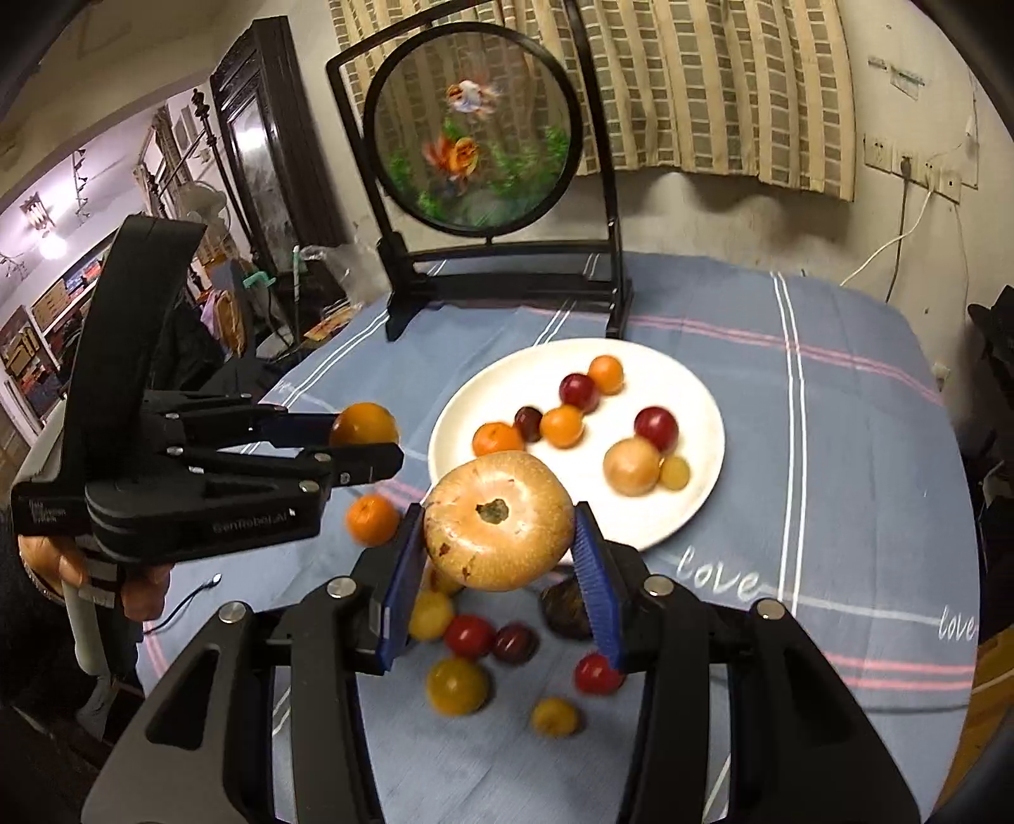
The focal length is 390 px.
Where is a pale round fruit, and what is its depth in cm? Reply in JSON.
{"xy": [498, 525], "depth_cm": 10.6}
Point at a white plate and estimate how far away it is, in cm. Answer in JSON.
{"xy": [523, 379], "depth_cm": 41.3}
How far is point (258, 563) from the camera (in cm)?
31.8
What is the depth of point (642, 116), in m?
0.688
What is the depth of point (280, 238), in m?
1.446
